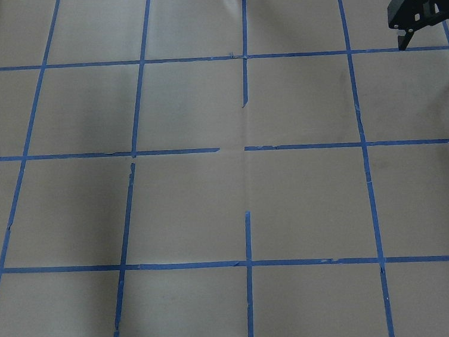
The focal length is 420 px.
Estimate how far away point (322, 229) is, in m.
0.803
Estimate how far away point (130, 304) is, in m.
0.767
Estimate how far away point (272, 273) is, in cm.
77.4
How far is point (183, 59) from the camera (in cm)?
98.9
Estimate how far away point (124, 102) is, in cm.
94.8
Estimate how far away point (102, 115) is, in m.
0.937
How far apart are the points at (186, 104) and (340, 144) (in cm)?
35.1
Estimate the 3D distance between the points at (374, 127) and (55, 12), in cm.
84.3
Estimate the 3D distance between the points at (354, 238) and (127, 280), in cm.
43.9
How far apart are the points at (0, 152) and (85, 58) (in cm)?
29.0
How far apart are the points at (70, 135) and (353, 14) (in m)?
0.724
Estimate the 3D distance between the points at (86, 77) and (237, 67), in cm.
35.7
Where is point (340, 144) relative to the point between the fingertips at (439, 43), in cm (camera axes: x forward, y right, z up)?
36.1, -3.2, -11.5
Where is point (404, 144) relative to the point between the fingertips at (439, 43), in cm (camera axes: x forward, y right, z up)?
35.5, 9.9, -11.5
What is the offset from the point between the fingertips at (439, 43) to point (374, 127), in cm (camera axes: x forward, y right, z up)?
37.8, 4.3, -7.8
